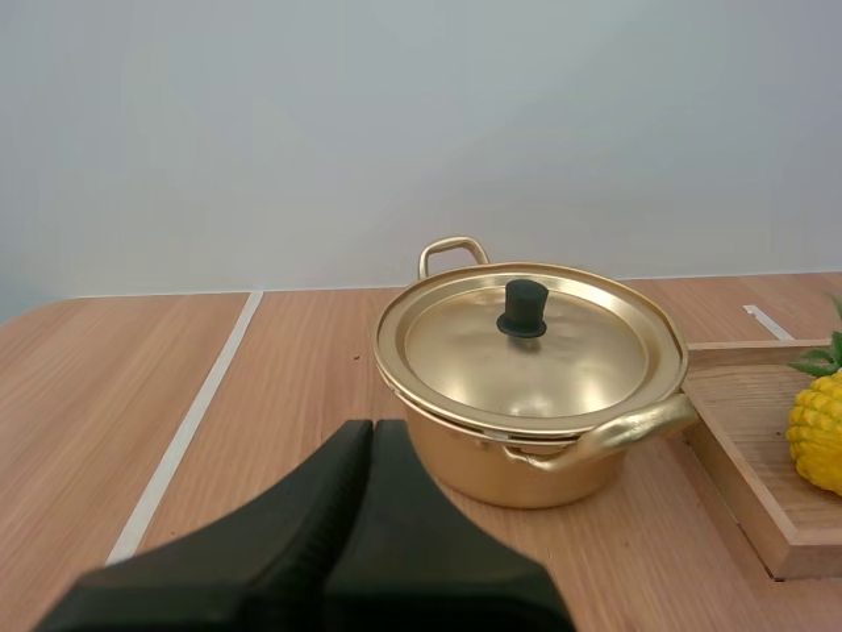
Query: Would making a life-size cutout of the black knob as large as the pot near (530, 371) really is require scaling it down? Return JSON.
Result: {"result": "no"}
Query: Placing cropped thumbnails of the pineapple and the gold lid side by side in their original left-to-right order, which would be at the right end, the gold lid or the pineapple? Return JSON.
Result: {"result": "the pineapple"}
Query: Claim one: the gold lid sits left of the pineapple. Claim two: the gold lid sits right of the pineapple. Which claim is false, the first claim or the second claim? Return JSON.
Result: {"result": "the second claim"}
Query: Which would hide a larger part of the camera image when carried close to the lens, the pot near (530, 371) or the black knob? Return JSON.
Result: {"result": "the pot"}
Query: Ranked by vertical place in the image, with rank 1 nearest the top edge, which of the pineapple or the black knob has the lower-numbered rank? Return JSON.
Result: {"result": "the black knob"}
